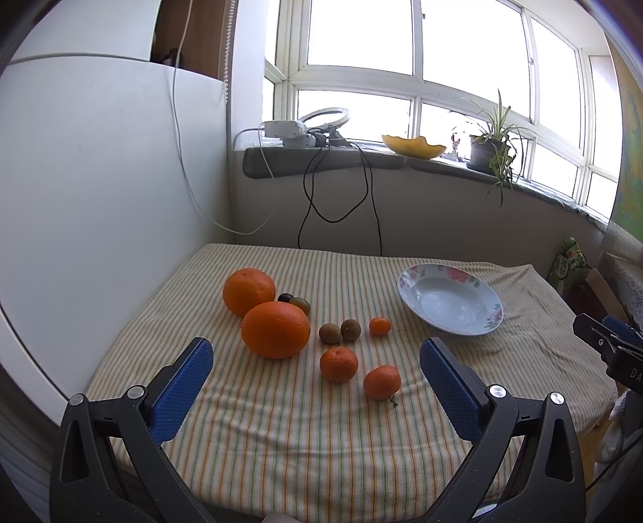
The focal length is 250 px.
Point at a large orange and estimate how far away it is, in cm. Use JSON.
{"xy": [275, 329], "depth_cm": 24.3}
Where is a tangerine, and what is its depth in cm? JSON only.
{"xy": [338, 364], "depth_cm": 22.9}
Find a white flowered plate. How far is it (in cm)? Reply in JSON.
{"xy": [449, 298], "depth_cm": 36.2}
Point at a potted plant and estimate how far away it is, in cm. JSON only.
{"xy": [494, 151], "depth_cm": 48.2}
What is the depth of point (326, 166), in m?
0.583
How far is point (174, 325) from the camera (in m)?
0.294
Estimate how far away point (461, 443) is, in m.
0.162
